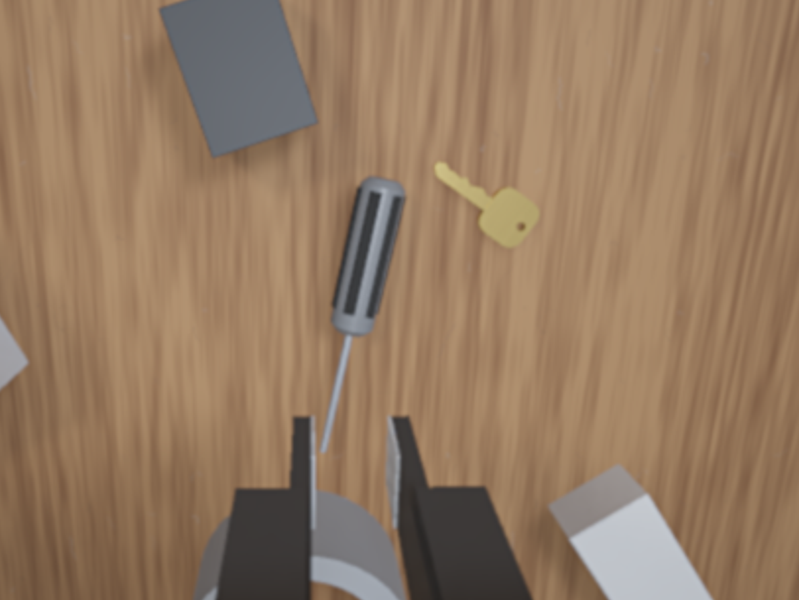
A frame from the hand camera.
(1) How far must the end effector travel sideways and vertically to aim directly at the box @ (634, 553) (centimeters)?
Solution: Slide 13.6 cm right and 11.4 cm down.
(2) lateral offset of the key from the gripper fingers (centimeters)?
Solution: 6.9 cm right, more or less.
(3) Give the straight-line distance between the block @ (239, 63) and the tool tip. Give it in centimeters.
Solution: Around 13.7 cm, I'd say.
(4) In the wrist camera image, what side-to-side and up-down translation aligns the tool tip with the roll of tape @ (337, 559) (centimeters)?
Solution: I'd say 0.0 cm left and 9.5 cm down.
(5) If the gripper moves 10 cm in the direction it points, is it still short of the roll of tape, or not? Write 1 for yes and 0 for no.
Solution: 0
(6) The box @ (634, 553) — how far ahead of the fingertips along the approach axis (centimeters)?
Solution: 8.7 cm or so.
